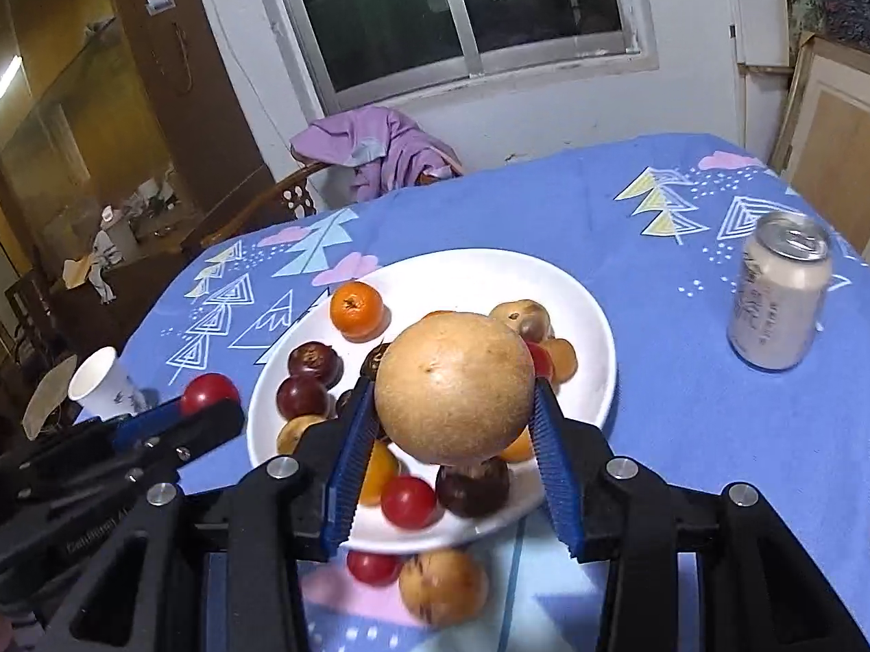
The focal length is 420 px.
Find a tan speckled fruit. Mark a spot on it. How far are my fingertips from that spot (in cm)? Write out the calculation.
Where the fingertips would meet: at (458, 398), depth ≈ 12.9 cm
Tan speckled fruit: at (453, 381), depth ≈ 10.3 cm
Forward = object depth − fingertip depth = 10.3 − 12.9 = -2.6 cm
Right of the fingertips ≈ -0.1 cm
Down from the fingertips ≈ -1.2 cm
Total distance = √(forward² + right² + down²) = √((-2.6)² + (-0.1)² + (-1.2)²) = 2.9 cm
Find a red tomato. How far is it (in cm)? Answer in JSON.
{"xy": [408, 502], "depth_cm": 19.2}
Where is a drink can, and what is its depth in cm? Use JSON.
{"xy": [785, 276], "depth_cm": 18.3}
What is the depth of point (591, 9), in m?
1.11
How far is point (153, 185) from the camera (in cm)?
133.3
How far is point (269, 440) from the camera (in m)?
0.26
